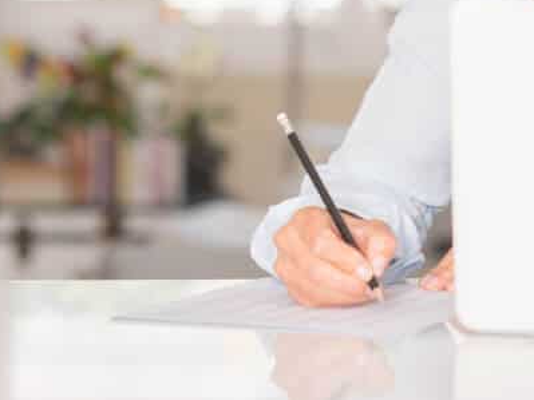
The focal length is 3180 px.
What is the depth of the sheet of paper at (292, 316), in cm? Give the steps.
Endpoints: (126, 312), (440, 325)
Real size ≈ 23.4 cm
Size in the image = √((440 - 126)² + (325 - 312)²) = 314 px
Distance = focal length · real size / size in the image = 3180 · 23.4 / 314 = 237.0 cm
